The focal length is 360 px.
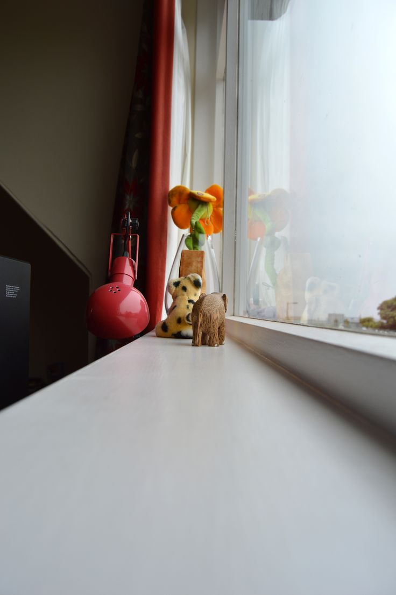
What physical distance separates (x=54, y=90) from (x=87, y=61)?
0.79ft

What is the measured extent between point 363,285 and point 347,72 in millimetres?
241

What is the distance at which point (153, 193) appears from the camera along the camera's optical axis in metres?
1.47

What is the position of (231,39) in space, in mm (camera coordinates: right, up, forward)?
(124, 950, 1324)

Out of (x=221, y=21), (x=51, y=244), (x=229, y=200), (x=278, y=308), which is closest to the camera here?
(x=278, y=308)

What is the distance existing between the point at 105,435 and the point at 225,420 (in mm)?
80

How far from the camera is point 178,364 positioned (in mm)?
482

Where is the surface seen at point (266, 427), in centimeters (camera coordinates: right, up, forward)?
(4, -8, 23)

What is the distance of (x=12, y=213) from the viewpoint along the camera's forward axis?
2.09 m

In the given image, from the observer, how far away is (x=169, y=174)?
4.96ft

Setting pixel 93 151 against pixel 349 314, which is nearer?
pixel 349 314

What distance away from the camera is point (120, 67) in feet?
6.41

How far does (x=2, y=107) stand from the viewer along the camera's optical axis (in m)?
1.91

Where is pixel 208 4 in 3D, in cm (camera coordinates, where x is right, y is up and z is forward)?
(6, 164, 201)

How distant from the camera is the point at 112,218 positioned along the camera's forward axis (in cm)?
176

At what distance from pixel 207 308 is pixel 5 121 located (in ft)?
6.15

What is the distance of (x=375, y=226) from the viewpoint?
311mm

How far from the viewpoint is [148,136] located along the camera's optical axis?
1.66m

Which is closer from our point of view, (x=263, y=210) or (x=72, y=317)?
(x=263, y=210)

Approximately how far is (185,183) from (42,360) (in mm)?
1355

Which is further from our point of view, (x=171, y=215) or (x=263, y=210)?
(x=171, y=215)

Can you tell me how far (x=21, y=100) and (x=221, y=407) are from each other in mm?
2219

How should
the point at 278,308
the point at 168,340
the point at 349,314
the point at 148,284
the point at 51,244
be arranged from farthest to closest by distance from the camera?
the point at 51,244 → the point at 148,284 → the point at 168,340 → the point at 278,308 → the point at 349,314
